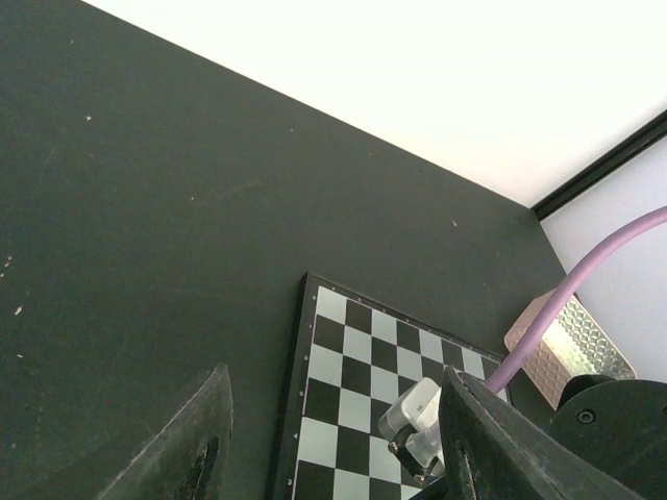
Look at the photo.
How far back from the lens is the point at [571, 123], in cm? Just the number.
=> 75
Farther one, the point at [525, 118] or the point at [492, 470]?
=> point at [525, 118]
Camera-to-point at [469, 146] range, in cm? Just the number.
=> 77
